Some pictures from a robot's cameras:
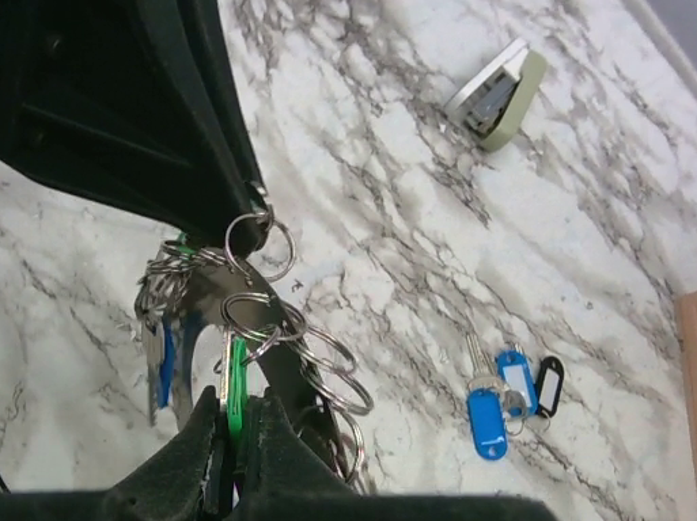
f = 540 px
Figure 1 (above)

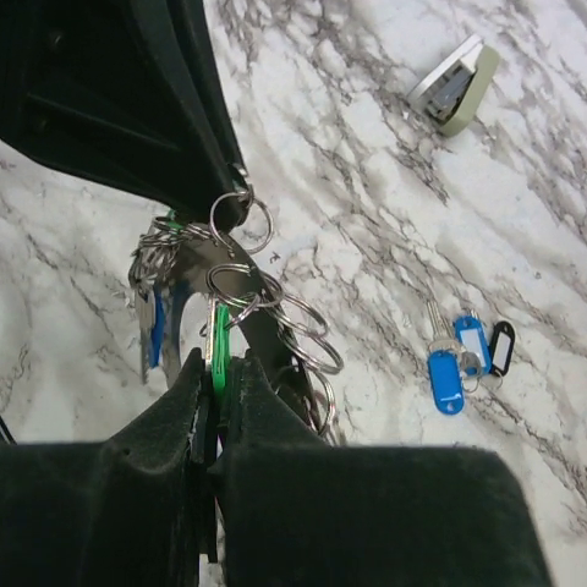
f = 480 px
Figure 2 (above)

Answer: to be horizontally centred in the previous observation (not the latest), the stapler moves left.
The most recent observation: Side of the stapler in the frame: right.
